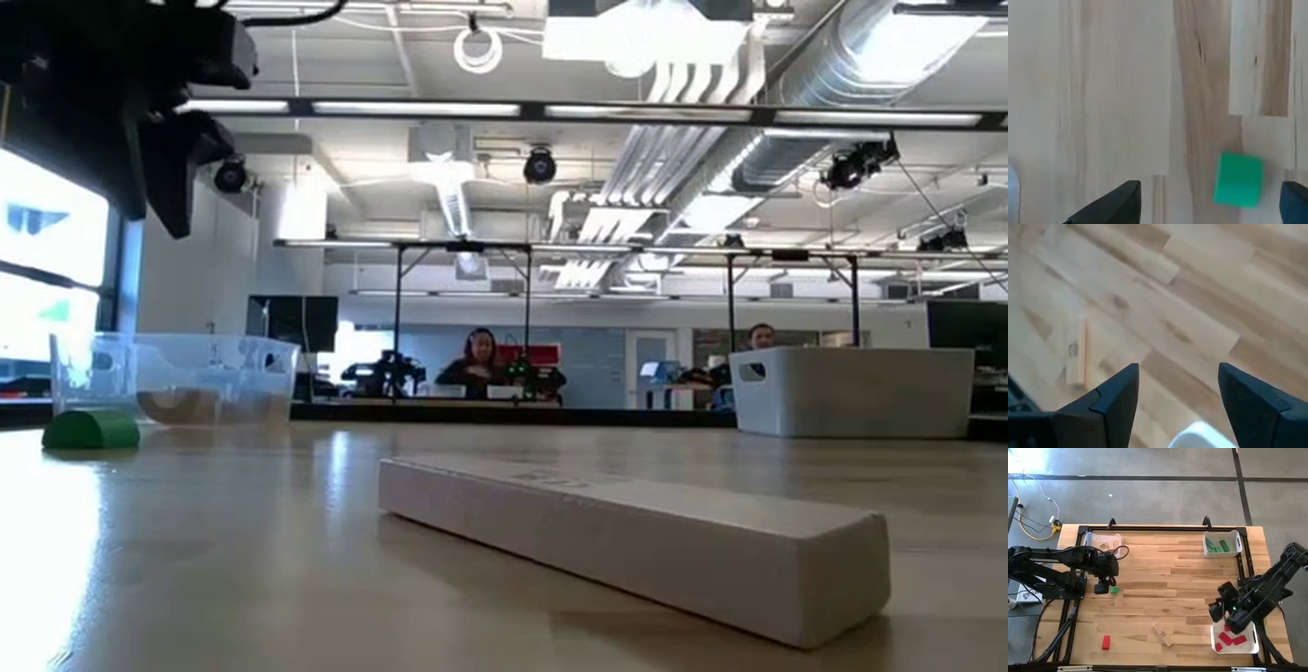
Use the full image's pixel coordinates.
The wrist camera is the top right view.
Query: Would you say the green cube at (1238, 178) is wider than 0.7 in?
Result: Yes
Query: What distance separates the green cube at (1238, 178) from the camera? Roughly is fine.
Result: 23 cm
